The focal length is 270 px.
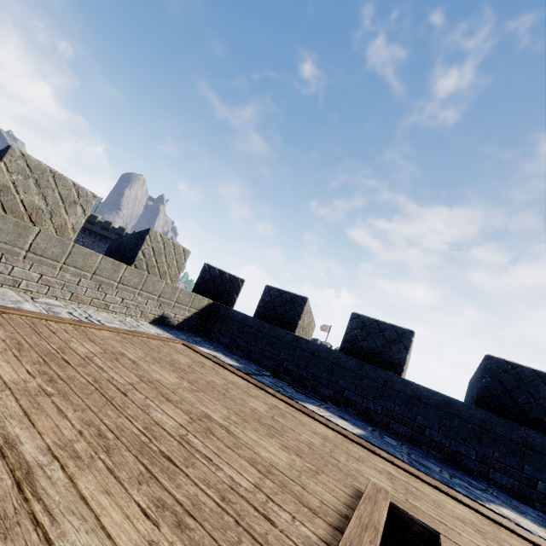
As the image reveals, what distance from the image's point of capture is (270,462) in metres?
2.18

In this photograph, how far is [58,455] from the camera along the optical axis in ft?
4.51

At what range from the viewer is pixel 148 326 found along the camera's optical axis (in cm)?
589

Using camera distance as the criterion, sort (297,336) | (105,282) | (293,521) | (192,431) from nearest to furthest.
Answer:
(293,521)
(192,431)
(105,282)
(297,336)

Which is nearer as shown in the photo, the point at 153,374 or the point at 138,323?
the point at 153,374

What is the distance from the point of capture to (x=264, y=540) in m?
1.36

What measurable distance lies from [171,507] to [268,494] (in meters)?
0.69

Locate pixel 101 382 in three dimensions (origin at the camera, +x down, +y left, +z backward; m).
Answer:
(0.94, 1.48, -2.35)

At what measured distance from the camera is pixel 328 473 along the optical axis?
2.38 metres

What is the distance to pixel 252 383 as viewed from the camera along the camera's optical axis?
4.47m

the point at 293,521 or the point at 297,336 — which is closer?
the point at 293,521

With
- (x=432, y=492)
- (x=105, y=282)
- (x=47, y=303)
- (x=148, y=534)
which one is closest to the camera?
(x=148, y=534)

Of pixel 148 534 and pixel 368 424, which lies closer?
pixel 148 534

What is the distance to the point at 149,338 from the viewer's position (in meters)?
4.74

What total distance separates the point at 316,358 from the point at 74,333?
14.8 feet

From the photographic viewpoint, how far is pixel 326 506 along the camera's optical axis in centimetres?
187

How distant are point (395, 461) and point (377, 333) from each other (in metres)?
2.92

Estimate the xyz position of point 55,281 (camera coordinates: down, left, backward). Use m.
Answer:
(0.15, 3.71, -4.67)

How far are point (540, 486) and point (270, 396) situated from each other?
4.19 metres

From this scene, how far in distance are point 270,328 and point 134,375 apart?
4.29 meters

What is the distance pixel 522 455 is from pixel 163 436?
5423 millimetres

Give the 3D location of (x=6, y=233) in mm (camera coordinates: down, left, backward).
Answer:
(-583, 3918, -4012)

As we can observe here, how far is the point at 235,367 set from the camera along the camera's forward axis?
209 inches
